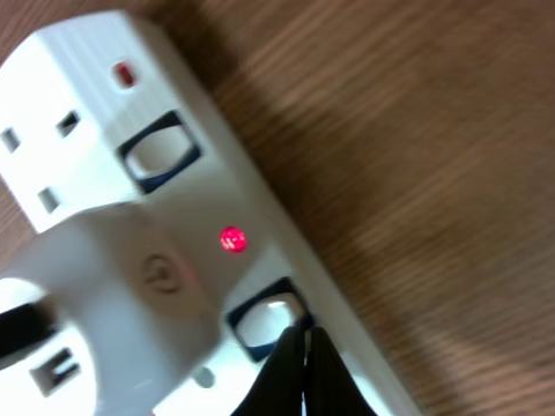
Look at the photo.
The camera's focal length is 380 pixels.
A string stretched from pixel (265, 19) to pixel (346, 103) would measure 1.4 in.
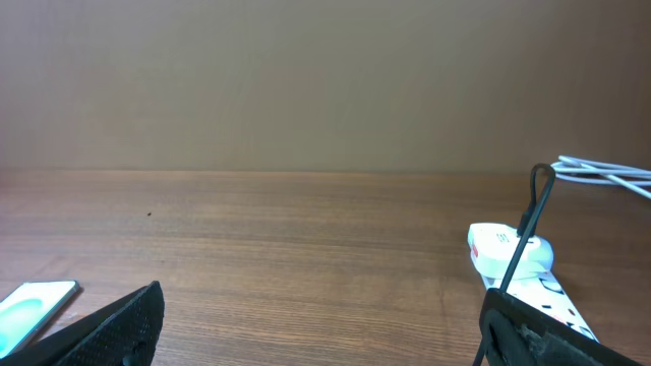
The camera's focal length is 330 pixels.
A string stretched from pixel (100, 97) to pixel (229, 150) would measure 10.7 in.
